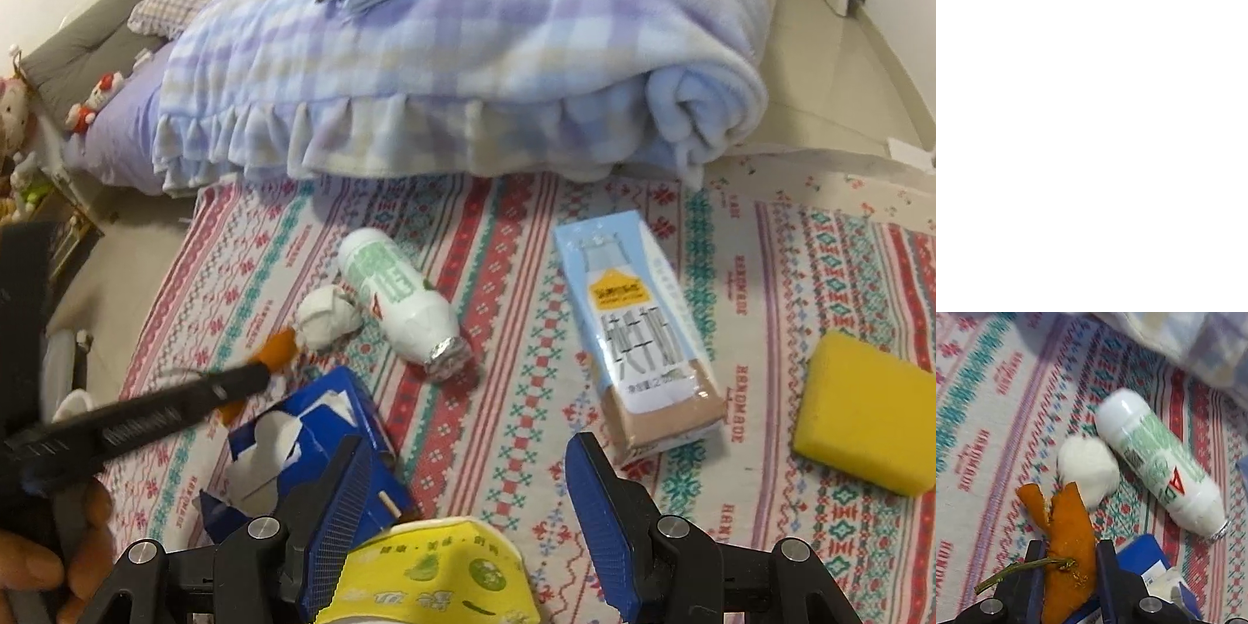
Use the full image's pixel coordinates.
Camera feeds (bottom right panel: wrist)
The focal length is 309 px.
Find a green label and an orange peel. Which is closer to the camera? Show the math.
Green label: at (1158, 463), depth ≈ 18.1 cm
Orange peel: at (1067, 525), depth ≈ 12.0 cm
Compare the depths: 12.0 < 18.1
Closer: orange peel
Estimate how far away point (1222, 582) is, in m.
0.20
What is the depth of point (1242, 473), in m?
0.24
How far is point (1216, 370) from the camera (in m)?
0.22
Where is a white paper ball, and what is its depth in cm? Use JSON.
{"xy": [1087, 463], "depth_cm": 18.3}
